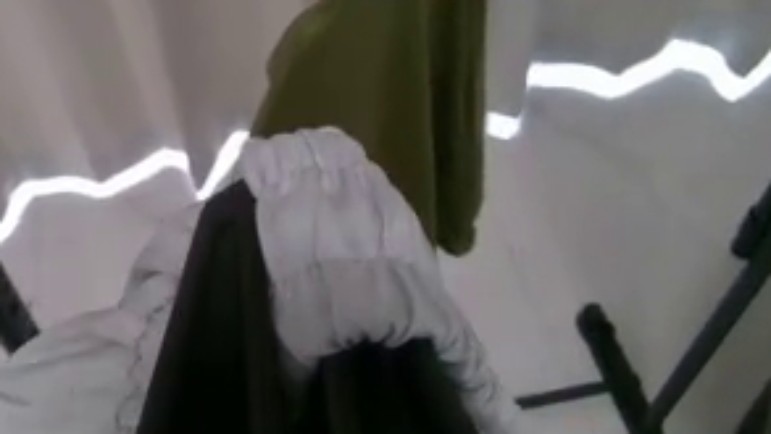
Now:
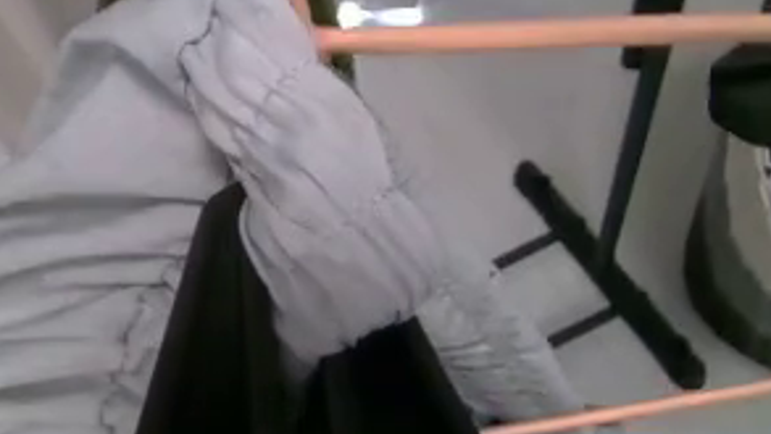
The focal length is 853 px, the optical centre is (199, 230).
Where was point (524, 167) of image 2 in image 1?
[591, 309]
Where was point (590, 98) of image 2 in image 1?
[678, 266]
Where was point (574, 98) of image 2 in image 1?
[655, 253]
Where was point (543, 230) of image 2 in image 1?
[594, 377]
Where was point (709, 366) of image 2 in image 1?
out of view
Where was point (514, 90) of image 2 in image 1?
[596, 229]
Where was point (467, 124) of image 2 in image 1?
[541, 251]
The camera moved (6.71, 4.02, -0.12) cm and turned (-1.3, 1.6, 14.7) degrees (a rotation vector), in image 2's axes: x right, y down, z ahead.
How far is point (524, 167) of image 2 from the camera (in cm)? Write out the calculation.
Same point in image 1: (591, 309)
Lens distortion: small
Corrected for the turn = (591, 309) rotated by (1.3, -1.6, -14.7) degrees = (567, 191)
Parallax in x = 567 − 524 = 43 px
Pixels from centre = 567 − 199 = 368 px
Depth = (focal length × move right − pixels from centre × move ahead) / parallax = (853 × 6.71 − 368 × (-0.12)) / 43 = (5723.63 − (-44.16)) / 43 = 5767.79 / 43 = 134.1 cm
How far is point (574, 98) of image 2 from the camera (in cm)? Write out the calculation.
Same point in image 1: (655, 253)
Lens distortion: small
Corrected for the turn = (655, 253) rotated by (1.3, -1.6, -14.7) degrees = (614, 122)
Parallax in x = 614 − 574 = 40 px
Pixels from centre = 614 − 199 = 415 px
Depth = (focal length × move right − pixels from centre × move ahead) / parallax = (853 × 6.71 − 415 × (-0.12)) / 40 = (5723.63 − (-49.8)) / 40 = 5773.43 / 40 = 144.3 cm
